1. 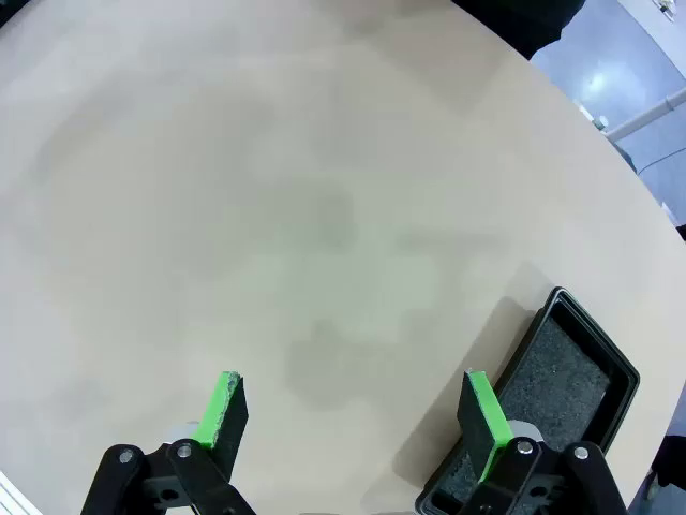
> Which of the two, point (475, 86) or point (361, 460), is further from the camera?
point (475, 86)
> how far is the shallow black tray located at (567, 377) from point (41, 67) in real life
~55.0 centimetres
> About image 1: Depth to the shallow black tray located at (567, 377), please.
~27.7 centimetres
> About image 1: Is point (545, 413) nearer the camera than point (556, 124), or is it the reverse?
point (545, 413)
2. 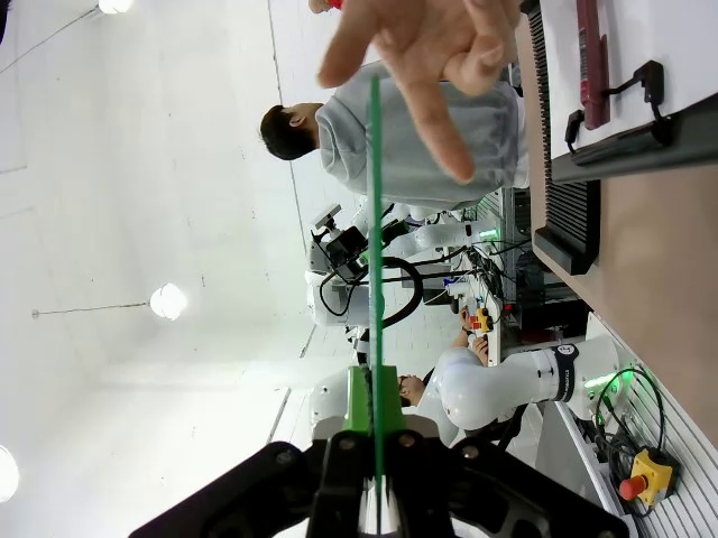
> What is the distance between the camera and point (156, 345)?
~512.5 centimetres
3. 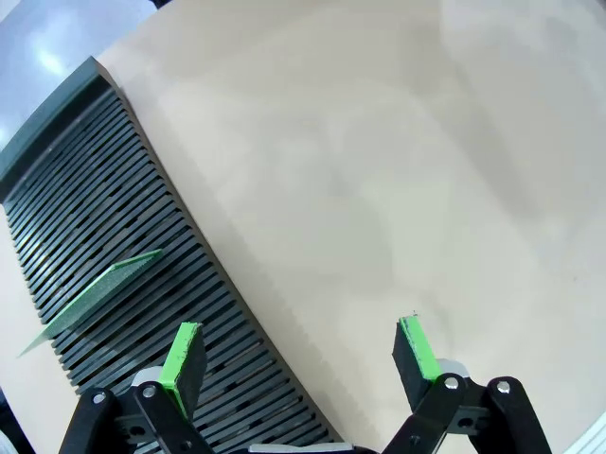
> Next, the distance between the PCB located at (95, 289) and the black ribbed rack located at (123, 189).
~8.5 centimetres
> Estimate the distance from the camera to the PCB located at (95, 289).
~21.7 centimetres
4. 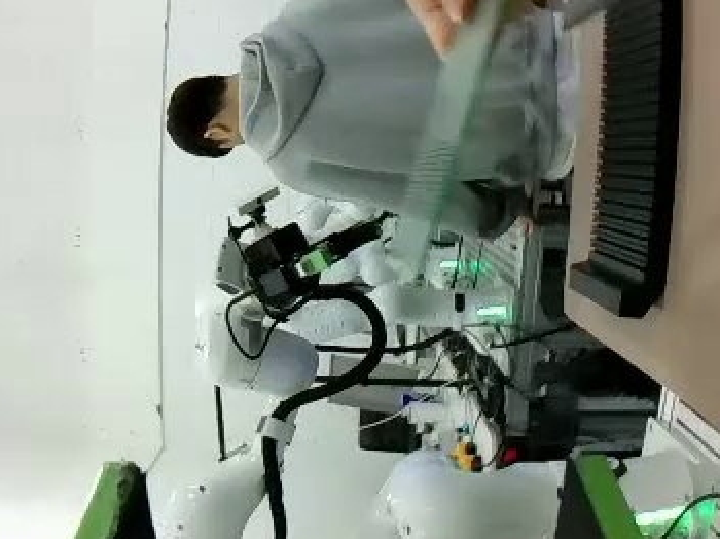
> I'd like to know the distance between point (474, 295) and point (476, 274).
~25.7 centimetres
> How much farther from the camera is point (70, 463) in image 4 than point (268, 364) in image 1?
466.9 centimetres
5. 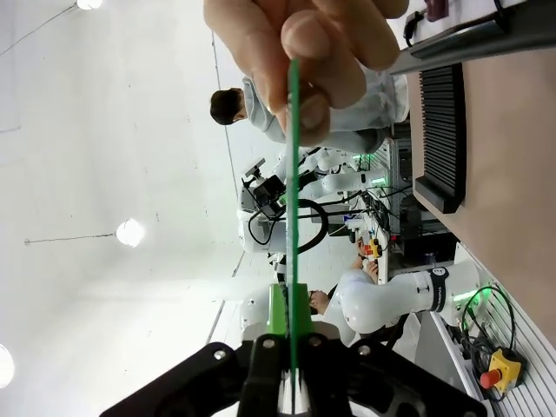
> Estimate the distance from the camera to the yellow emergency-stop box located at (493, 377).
~49.8 centimetres
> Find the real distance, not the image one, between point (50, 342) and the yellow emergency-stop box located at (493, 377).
~465.0 centimetres
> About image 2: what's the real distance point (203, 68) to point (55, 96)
~202.3 centimetres
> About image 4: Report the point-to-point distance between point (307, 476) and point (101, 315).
~187.8 centimetres
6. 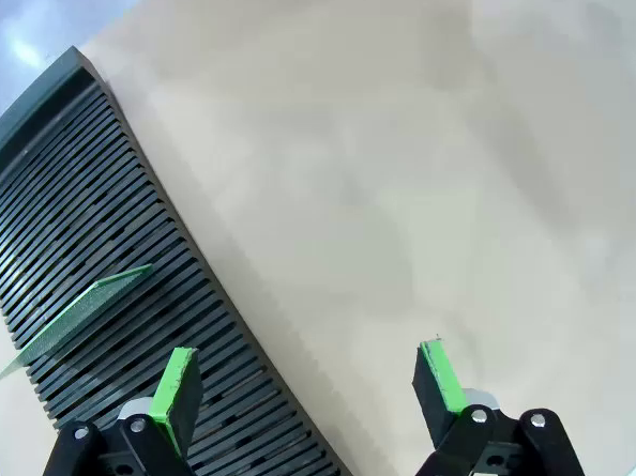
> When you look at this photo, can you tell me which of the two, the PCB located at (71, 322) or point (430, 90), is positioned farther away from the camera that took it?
point (430, 90)
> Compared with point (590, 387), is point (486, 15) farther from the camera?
yes
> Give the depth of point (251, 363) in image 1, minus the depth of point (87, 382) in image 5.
-238.6 centimetres
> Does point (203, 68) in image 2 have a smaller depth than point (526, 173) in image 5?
no
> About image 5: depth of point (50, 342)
~315.9 centimetres
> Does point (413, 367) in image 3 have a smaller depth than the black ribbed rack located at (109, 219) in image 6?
yes
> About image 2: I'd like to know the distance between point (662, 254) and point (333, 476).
~46.6 centimetres
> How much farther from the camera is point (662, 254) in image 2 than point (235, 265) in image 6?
12.0 centimetres
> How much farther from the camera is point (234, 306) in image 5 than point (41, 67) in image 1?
373.3 centimetres
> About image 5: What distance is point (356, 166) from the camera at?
~212.5 centimetres
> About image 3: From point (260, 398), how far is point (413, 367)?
~14.9 centimetres
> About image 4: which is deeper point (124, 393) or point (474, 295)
point (124, 393)
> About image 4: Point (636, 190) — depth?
~76.7 centimetres
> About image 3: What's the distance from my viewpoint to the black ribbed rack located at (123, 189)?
~25.3 centimetres
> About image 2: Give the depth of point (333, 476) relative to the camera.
~8.8 centimetres
